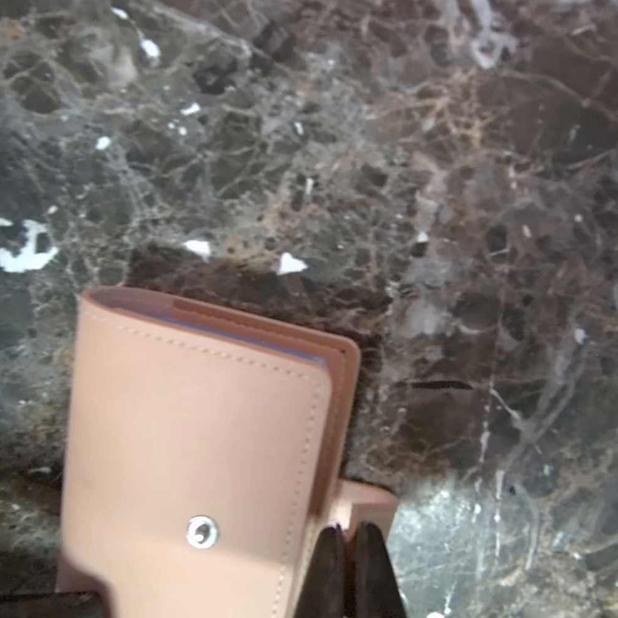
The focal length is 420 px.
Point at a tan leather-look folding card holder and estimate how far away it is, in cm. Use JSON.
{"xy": [210, 406], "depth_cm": 10.7}
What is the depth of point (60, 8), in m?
0.121
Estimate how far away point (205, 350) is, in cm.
10.5
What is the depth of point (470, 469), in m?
0.123
